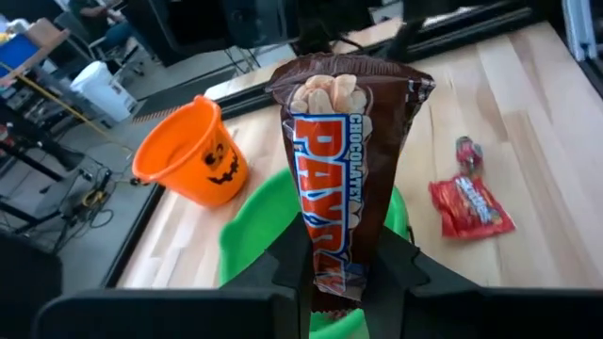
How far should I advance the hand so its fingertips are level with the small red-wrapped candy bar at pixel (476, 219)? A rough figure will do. 18 centimeters
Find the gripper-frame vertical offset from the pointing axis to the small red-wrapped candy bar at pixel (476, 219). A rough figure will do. 10 centimeters down
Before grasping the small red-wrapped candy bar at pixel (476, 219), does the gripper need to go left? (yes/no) no
